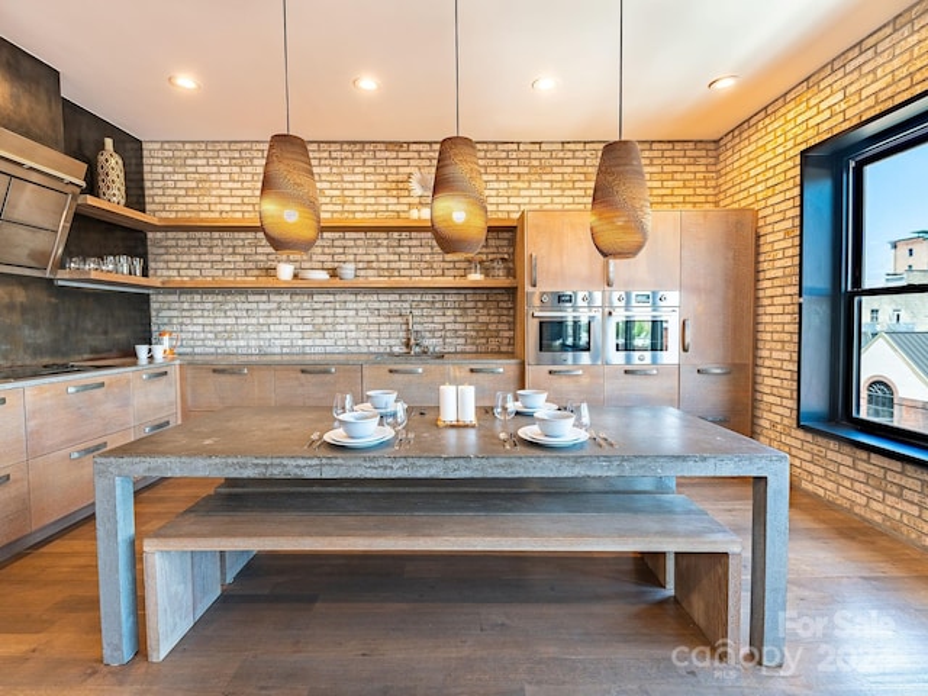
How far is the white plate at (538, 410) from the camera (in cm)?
231.1
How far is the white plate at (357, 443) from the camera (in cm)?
176.9
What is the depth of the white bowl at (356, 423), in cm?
175.8
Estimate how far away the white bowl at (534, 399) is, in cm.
233.8
